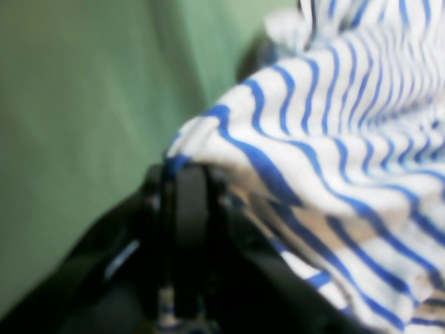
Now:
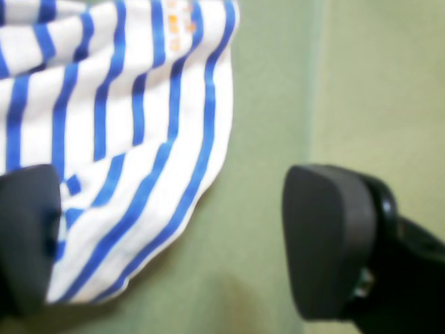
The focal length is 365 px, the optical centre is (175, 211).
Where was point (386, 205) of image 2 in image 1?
moved
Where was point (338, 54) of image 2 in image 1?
out of view
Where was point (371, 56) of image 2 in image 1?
out of view
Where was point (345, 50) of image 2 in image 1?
out of view
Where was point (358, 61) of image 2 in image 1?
out of view
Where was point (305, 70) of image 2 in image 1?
out of view
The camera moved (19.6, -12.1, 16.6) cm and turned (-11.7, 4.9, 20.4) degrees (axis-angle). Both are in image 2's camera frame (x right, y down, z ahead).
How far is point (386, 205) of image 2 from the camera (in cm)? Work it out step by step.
Match in image 1: it moved, so can't triangulate
Depth by eye ≈ 7.6 cm
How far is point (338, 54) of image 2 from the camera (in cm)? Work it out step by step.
Match in image 1: out of view, so can't triangulate
Depth by eye ≈ 19.9 cm
